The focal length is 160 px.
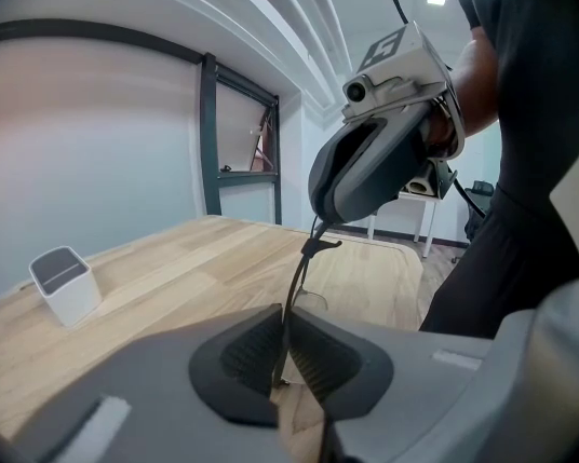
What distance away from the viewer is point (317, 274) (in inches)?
11.32

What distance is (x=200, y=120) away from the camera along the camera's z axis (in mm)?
863

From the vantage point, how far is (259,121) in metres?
1.545

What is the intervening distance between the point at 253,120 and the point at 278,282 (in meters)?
1.749

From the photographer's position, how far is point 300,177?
5.552 ft

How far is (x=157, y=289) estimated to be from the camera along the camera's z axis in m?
0.221

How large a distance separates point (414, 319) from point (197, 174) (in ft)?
4.074

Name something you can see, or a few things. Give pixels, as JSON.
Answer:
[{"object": "small white box", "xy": [63, 283]}]

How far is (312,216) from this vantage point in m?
2.176

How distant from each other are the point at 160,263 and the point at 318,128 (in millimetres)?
2385

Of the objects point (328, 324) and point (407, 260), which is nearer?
point (328, 324)

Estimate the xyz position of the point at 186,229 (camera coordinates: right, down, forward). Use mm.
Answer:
(-365, -7, 516)

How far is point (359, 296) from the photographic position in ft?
0.751

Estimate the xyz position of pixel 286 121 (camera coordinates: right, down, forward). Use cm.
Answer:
(-2.1, -119.0, 154.8)

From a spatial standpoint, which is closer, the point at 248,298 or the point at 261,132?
the point at 248,298

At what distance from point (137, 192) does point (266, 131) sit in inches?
57.22

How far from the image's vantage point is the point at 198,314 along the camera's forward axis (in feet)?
0.614

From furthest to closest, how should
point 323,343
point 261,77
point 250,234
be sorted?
point 261,77, point 250,234, point 323,343
